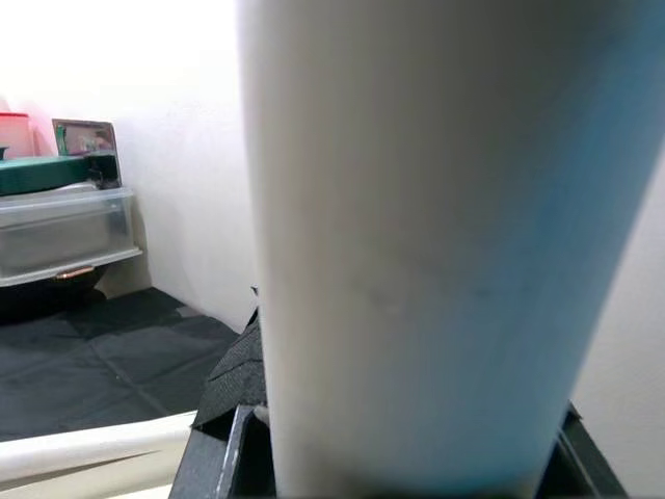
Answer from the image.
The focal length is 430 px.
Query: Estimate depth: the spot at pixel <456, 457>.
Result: The depth is 5.4 cm.
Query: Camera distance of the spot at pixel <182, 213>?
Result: 85.8 cm or so.
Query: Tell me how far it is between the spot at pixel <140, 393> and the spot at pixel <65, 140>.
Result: They're about 72.9 cm apart.
